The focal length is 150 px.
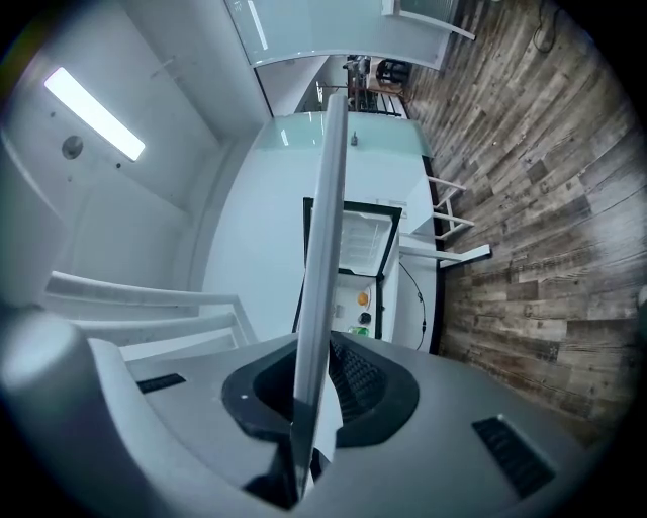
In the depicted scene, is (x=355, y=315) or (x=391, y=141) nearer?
(x=355, y=315)

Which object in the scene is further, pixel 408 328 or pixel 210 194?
pixel 210 194

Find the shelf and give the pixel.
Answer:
[321,292]

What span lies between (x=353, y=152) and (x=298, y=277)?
1.584 meters

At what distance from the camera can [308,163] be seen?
1.619 meters

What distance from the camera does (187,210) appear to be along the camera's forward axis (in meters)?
1.607

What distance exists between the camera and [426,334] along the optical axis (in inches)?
43.97

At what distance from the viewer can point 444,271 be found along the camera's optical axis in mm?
1223

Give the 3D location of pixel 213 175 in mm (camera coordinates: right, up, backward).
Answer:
(-1584, 1200, -1767)

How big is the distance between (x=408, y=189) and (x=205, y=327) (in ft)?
7.462

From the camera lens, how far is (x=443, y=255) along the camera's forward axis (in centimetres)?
96.0

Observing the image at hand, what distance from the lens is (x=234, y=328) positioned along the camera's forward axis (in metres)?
1.283

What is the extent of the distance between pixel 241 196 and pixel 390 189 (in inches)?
66.46

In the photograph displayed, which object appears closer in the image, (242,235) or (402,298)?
(402,298)

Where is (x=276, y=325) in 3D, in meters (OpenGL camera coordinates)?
(-0.413, -0.588, -1.250)

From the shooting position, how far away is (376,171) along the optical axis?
151.0 cm

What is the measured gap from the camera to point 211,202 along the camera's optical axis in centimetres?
165.9

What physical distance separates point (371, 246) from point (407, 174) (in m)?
1.354
